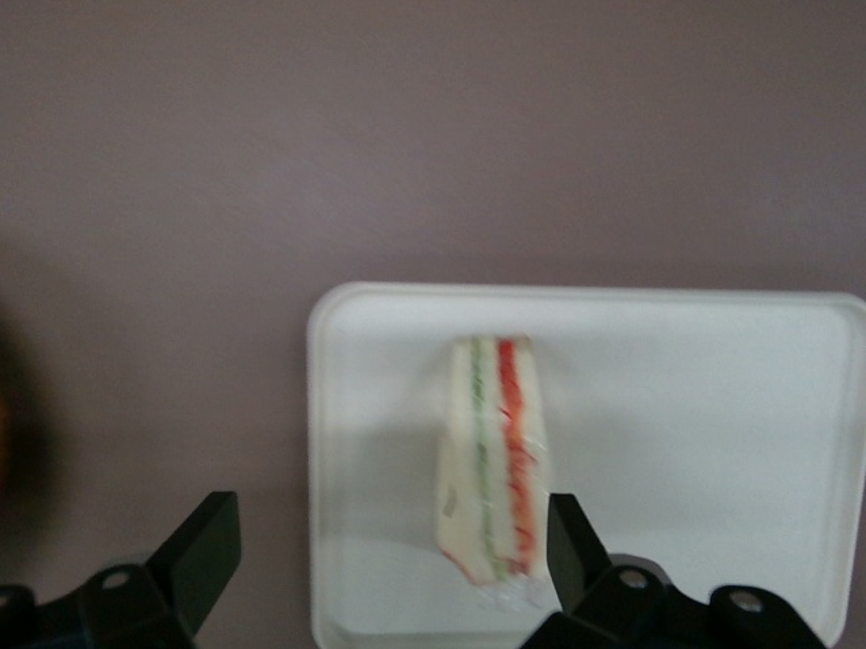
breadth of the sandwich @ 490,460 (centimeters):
6.9
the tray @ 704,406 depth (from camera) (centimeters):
35.8
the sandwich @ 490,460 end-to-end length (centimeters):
14.6
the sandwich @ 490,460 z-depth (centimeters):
29.7
